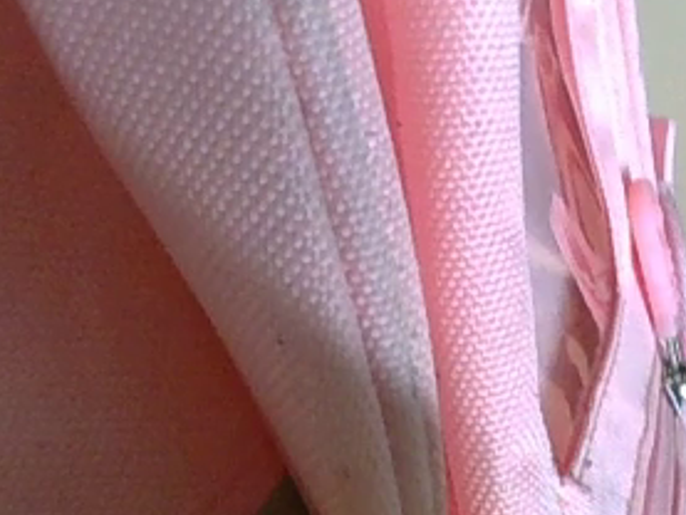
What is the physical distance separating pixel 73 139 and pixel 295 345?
2.4cm

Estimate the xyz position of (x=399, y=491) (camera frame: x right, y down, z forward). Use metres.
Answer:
(0.004, 0.017, 0.070)

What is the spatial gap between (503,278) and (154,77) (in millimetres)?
37

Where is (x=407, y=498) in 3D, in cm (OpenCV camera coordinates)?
(0.5, 1.7, 7.0)

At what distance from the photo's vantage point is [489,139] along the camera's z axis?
0.084 metres

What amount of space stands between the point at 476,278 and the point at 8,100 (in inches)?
1.59

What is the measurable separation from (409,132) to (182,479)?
0.034 metres

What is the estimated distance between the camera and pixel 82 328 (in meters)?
0.078

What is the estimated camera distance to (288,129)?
2.52 inches

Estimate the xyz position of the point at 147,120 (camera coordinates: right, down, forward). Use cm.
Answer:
(-1.3, -0.9, 6.5)

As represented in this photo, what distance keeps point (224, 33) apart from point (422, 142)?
0.083ft

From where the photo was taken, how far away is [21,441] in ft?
0.250

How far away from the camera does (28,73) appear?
7.4cm

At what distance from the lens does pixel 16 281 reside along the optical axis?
7.6 cm

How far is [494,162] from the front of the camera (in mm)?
85

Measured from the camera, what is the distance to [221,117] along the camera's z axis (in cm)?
6.4

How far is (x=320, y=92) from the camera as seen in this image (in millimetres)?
66
